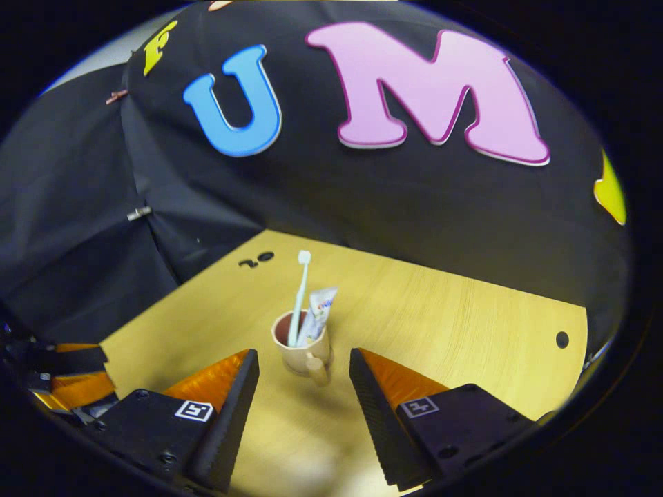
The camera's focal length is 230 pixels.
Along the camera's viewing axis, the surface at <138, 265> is 69.9 centimetres out.
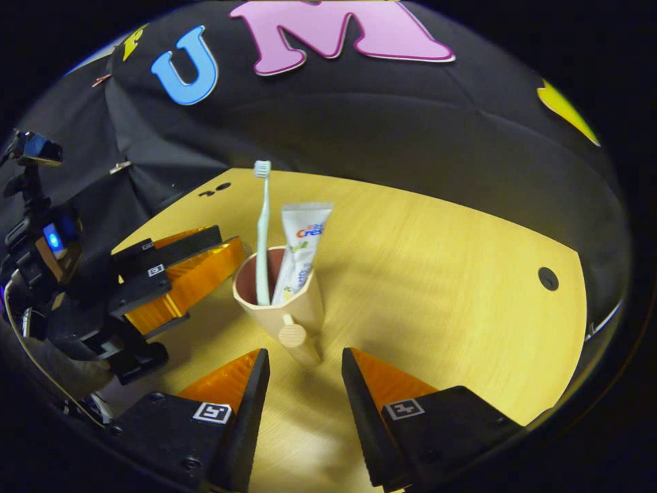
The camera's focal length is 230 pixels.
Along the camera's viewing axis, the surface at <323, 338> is 22.0 centimetres out.
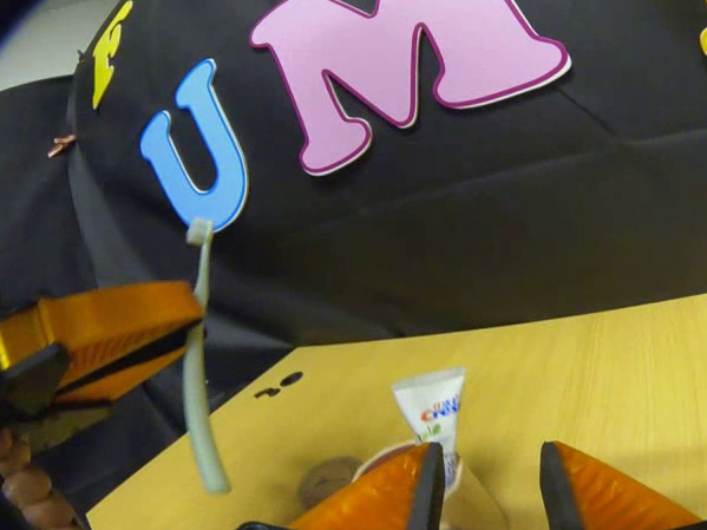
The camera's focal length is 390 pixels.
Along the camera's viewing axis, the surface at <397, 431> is 37.3 centimetres out.
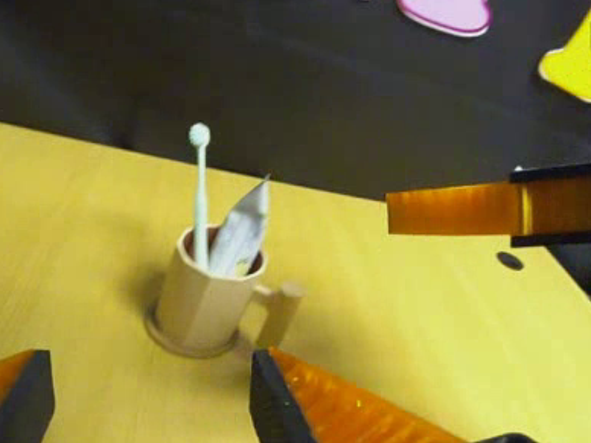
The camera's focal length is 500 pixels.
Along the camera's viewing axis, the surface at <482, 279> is 70.3 centimetres out.
